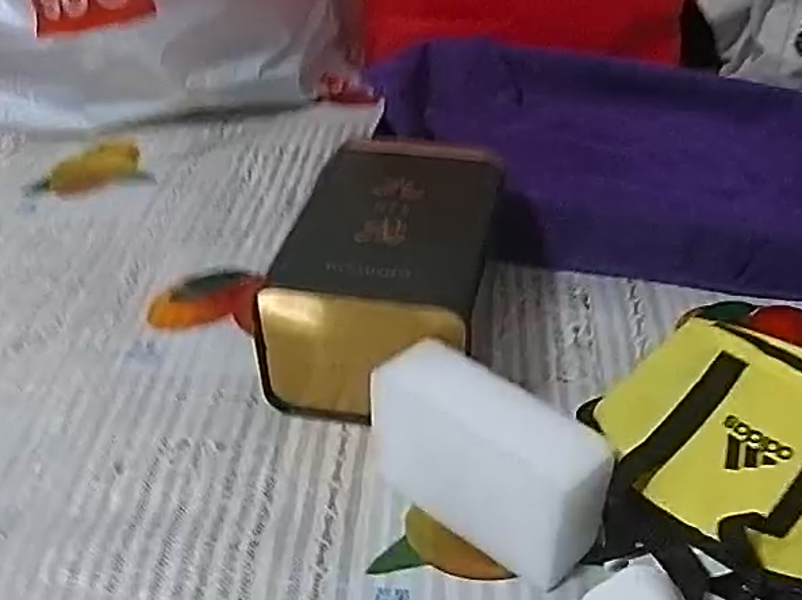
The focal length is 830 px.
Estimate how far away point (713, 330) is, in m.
0.287
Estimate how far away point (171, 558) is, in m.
0.270
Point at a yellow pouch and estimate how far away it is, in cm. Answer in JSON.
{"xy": [760, 456], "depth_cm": 25.9}
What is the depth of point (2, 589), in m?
0.252
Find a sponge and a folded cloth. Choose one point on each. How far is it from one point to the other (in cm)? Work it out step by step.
Sponge: pixel (490, 462), depth ≈ 25.8 cm
Folded cloth: pixel (686, 179), depth ≈ 47.9 cm
Difference in the image plane ≈ 19.6 cm
Depth difference = 47.9 - 25.8 = 22.1 cm
Total distance = √(difference in the image plane² + depth difference²) = √(19.6² + 22.1²) = 29.5 cm
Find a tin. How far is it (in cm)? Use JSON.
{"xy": [382, 273], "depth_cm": 29.1}
